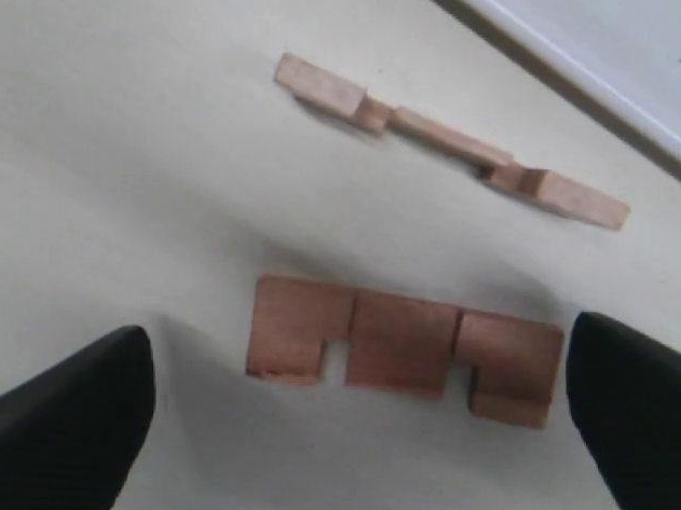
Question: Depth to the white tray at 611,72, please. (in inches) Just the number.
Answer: 4.8

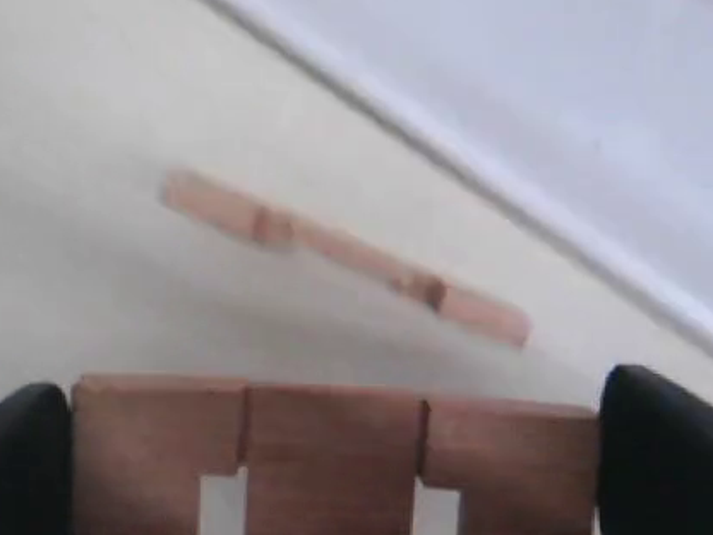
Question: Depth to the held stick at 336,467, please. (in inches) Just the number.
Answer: 4.6

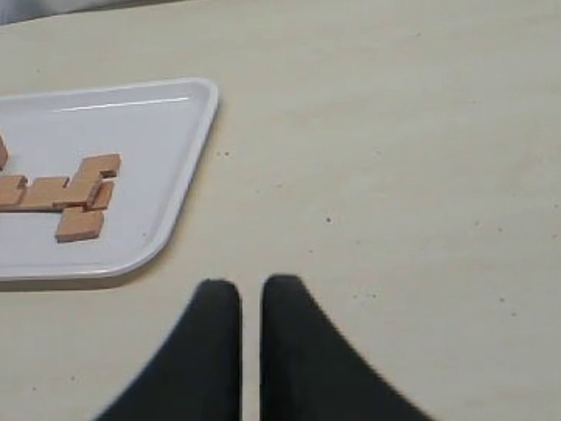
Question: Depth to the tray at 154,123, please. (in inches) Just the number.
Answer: 20.6

